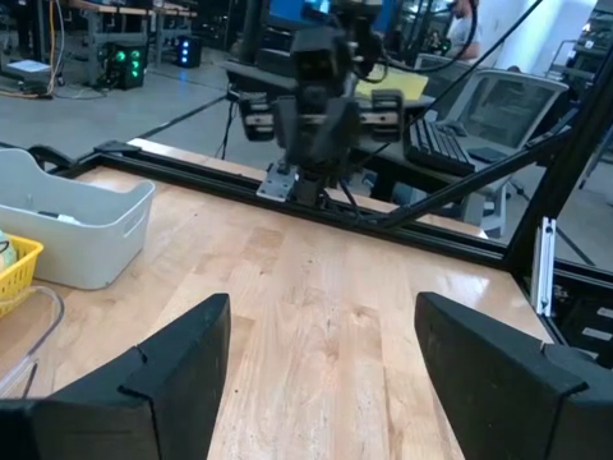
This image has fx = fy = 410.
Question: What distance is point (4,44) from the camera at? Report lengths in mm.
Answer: Close to 3855 mm.

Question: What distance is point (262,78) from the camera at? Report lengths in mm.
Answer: Close to 1093 mm.

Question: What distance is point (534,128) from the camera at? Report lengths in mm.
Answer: Close to 1696 mm.

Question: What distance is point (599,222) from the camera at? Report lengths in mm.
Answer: Close to 3655 mm.

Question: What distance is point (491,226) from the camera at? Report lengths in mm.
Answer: Close to 1730 mm.

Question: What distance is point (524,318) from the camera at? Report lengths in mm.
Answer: Close to 578 mm.

